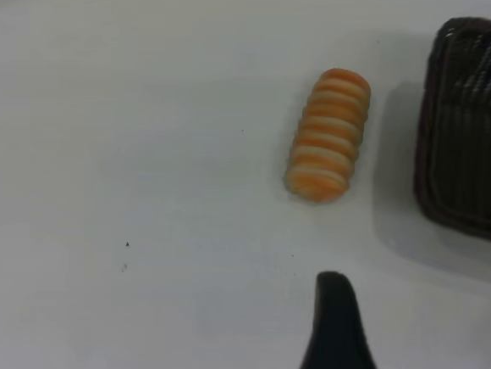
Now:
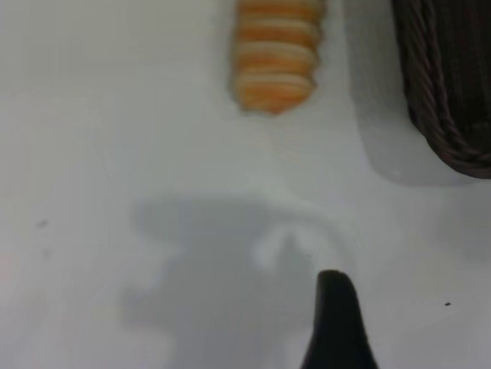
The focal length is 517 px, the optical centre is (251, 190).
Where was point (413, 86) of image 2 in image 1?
[421, 188]
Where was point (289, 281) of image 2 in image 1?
[306, 334]
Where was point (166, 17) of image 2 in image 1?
[248, 126]
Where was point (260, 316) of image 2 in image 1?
[277, 359]
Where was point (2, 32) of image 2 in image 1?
[133, 115]
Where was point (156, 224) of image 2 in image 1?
[208, 266]
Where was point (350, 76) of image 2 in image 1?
[375, 189]
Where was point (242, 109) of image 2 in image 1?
[291, 196]
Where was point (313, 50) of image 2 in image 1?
[351, 161]
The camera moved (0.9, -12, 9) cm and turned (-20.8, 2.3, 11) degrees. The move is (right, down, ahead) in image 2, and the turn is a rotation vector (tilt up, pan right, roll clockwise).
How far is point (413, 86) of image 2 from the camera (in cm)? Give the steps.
Same point in image 1: (421, 188)
Lens distortion: small
Corrected for the turn = (421, 188) rotated by (20.8, -2.3, -11) degrees = (389, -40)
Shift in y = -40 - 86 = -126 px
Pixels from centre = -40 - 190 = -230 px
Depth = (focal length · move down - pixels from centre · move ahead) / shift = (517 · (-12) - (-230) · 9) / (-126) = (-6204 - (-2070)) / (-126) = -4134 / (-126) = 32.8 cm
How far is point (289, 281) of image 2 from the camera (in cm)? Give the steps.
Same point in image 1: (306, 334)
Lens distortion: small
Corrected for the turn = (306, 334) rotated by (20.8, -2.3, -11) degrees = (291, 133)
Shift in y = 133 - 281 = -148 px
Pixels from centre = 133 - 190 = -57 px
Depth = (focal length · move down - pixels from centre · move ahead) / shift = (517 · (-12) - (-57) · 9) / (-148) = (-6204 - (-513)) / (-148) = -5691 / (-148) = 38.5 cm
